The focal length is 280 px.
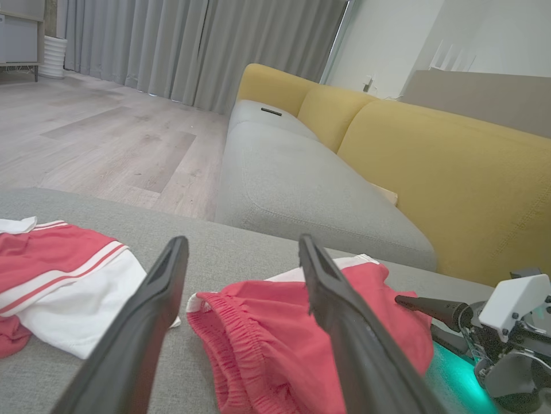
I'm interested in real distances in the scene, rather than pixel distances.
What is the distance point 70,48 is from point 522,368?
430.2cm

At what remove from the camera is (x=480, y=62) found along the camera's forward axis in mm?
1665

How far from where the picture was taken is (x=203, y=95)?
349.6 cm

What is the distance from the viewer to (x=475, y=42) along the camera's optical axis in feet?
5.668

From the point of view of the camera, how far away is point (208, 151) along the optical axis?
6.546ft

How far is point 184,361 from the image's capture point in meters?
0.208

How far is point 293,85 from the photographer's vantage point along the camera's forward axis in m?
2.740

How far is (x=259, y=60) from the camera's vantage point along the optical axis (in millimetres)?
3422

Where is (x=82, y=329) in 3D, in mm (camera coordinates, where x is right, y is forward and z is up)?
(-147, 192, -94)

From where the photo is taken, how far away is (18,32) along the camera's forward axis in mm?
1850

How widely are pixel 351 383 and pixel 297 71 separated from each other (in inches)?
152.38

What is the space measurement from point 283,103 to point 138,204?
82.21 inches

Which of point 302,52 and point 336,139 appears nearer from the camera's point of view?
point 336,139

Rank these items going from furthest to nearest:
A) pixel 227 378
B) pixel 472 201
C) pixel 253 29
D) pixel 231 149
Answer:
pixel 253 29 → pixel 231 149 → pixel 472 201 → pixel 227 378

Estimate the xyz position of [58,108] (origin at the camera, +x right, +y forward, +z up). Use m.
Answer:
(-1.502, 1.778, 0.687)

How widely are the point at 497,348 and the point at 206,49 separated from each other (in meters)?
3.755

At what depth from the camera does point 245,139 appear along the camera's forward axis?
115.2 cm

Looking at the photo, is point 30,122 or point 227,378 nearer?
point 227,378

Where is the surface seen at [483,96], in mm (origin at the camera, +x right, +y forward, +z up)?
(865, 1263, 461)

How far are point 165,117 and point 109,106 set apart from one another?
466 mm

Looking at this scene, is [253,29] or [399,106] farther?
[253,29]

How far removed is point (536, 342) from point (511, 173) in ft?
2.072

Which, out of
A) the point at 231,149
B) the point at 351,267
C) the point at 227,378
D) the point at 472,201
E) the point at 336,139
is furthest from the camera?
the point at 336,139
